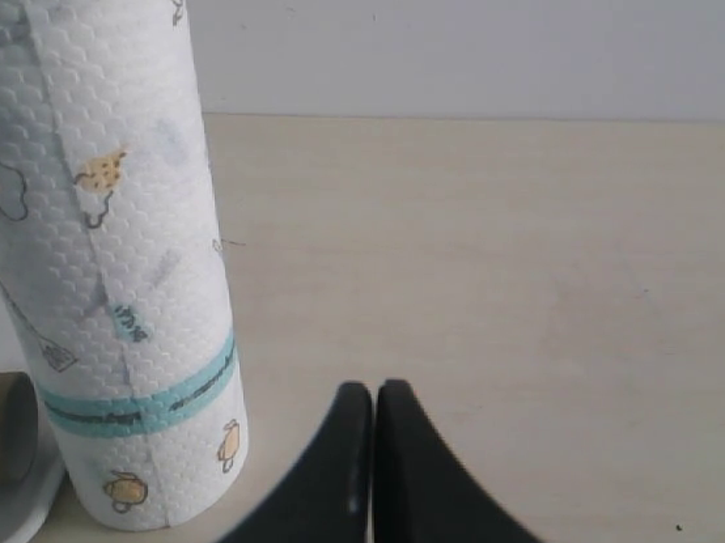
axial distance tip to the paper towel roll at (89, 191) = 3.7 inches
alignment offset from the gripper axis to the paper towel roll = 3.5 inches left and 0.8 inches up
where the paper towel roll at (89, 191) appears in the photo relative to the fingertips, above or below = above
